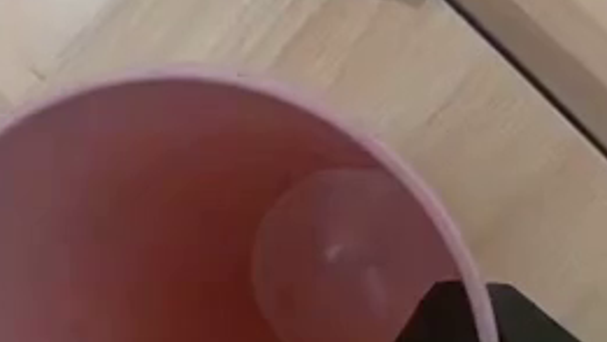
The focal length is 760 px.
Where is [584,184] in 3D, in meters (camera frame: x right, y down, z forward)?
(0.076, 0.004, 0.196)

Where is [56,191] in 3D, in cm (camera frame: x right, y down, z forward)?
(-3.8, 0.3, 12.5)

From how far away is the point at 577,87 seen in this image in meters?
0.239

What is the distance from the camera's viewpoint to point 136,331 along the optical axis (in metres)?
0.150

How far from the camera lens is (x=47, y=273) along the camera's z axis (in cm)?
13.1

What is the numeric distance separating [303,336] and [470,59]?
0.280 feet

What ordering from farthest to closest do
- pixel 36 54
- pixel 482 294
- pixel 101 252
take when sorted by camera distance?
pixel 36 54, pixel 101 252, pixel 482 294

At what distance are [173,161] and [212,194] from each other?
22 mm

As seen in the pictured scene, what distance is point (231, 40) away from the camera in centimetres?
21.5

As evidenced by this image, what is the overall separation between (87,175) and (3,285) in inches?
0.81

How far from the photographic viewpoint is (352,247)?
0.589 ft

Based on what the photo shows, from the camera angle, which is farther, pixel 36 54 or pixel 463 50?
pixel 36 54

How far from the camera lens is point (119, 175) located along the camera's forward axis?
0.132 meters

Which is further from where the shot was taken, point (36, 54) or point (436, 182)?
point (36, 54)

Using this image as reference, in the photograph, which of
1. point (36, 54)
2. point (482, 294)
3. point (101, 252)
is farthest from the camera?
point (36, 54)

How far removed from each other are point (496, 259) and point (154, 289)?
0.307 feet

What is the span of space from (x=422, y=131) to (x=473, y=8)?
0.064 meters

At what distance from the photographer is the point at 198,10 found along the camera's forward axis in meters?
0.217

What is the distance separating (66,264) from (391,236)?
74 mm

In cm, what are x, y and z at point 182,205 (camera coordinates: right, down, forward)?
(-2.3, 0.7, 15.3)

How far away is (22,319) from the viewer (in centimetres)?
12.7

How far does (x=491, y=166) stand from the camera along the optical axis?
0.201m
